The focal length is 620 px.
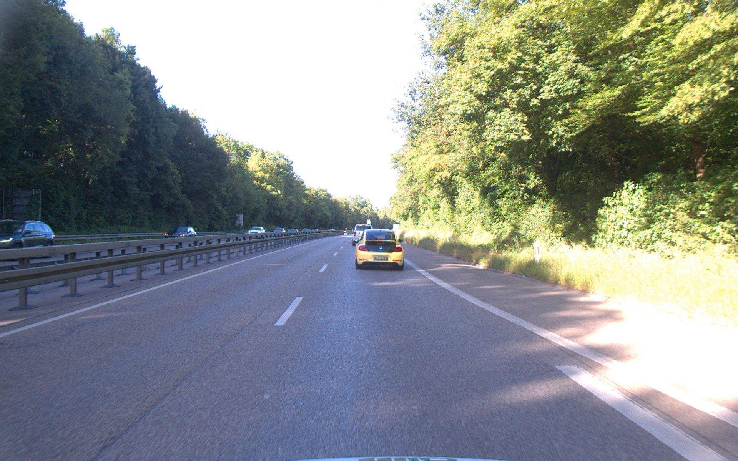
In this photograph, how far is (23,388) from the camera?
570 centimetres

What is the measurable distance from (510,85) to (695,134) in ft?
21.1

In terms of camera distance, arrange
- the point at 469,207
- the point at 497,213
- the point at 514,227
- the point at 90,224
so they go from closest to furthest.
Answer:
1. the point at 514,227
2. the point at 497,213
3. the point at 469,207
4. the point at 90,224

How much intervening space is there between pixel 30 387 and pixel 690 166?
22.1 metres

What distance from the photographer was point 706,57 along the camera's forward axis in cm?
1188

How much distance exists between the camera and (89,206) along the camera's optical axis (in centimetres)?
5602

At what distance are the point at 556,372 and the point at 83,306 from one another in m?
8.55

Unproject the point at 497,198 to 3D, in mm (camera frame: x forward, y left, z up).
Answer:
(38826, -7648, 1716)

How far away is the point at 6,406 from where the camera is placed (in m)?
5.19

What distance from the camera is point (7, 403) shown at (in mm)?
5260

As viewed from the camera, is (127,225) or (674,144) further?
(127,225)

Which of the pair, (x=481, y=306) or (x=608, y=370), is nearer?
(x=608, y=370)

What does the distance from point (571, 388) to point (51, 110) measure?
44.3 m

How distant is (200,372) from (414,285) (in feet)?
34.9

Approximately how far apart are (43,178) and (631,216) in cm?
4652

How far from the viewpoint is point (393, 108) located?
108 feet

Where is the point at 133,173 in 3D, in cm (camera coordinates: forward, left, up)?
(6045, 2348, 497)

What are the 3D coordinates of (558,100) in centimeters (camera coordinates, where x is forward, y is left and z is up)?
(1944, -574, 379)

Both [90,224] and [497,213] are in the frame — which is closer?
[497,213]

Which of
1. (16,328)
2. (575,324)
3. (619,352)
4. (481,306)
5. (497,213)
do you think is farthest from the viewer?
(497,213)

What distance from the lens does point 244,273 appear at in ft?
63.3

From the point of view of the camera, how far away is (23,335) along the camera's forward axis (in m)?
8.31

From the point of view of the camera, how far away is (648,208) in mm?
19394
